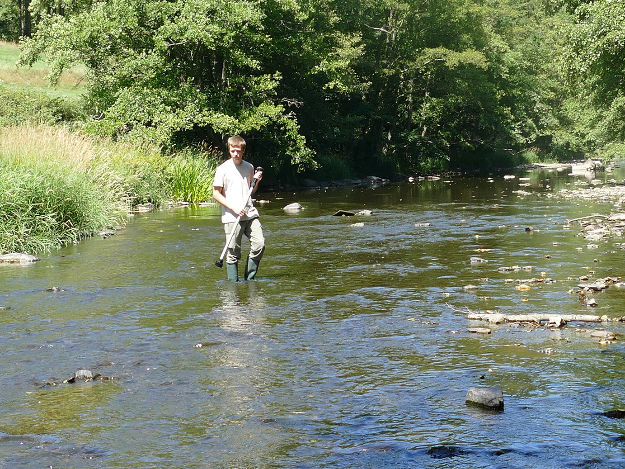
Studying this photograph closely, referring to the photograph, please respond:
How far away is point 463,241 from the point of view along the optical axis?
15.0m

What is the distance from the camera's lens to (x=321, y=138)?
42250 mm

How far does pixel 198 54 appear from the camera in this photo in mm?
34063

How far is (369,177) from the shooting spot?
43.7m

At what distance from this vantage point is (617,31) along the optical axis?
941 inches

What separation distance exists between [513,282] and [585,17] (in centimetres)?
2158

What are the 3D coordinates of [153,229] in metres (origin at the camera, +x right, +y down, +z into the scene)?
(-3.83, -0.13, 18.33)

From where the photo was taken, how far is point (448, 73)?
48.9 metres

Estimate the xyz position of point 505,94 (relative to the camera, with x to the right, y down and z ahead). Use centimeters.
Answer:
(1504, -1092, 5937)

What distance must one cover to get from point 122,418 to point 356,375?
1929mm

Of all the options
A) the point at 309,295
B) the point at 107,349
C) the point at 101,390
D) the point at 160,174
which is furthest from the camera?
the point at 160,174

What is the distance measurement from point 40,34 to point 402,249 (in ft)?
82.2

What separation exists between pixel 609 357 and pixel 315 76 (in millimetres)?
34420

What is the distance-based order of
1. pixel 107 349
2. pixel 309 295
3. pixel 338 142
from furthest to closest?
pixel 338 142, pixel 309 295, pixel 107 349

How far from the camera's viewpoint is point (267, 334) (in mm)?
7641

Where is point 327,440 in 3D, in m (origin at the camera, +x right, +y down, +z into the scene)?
(0.09, 1.29, 4.78)

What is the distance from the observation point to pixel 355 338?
7.46 m

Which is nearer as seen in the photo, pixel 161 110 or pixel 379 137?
pixel 161 110

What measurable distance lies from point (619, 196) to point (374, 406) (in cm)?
2261

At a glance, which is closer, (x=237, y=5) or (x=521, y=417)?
(x=521, y=417)

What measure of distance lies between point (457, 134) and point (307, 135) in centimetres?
1834

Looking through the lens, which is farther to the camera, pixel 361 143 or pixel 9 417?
pixel 361 143

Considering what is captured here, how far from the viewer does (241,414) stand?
5301 millimetres
